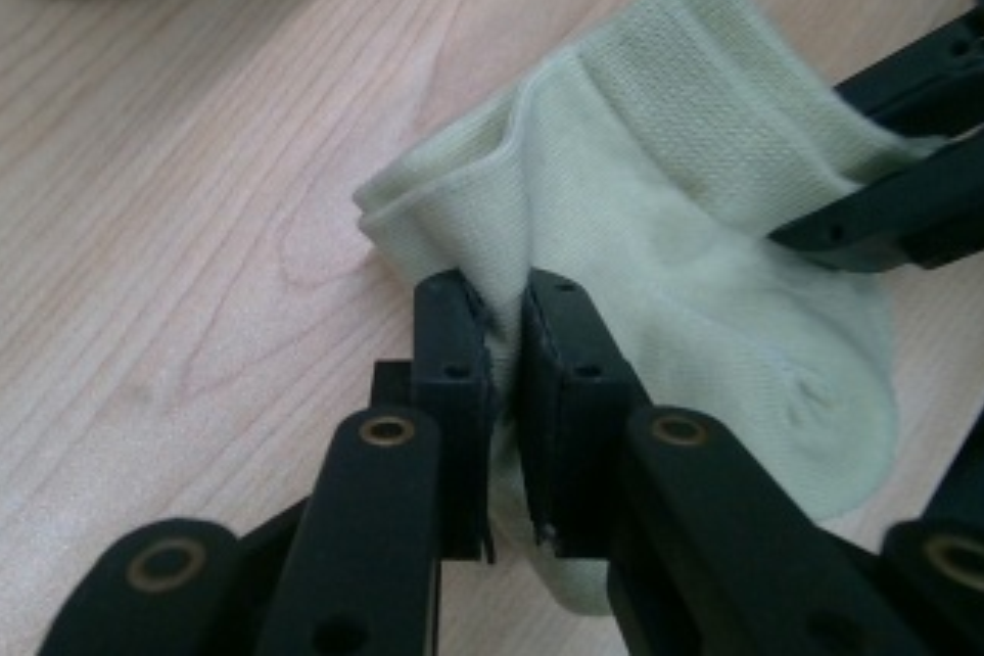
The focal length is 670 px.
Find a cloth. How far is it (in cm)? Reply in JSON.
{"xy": [617, 176], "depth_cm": 10.3}
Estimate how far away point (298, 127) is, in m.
0.137
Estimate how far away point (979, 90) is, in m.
0.111
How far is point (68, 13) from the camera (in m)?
0.137
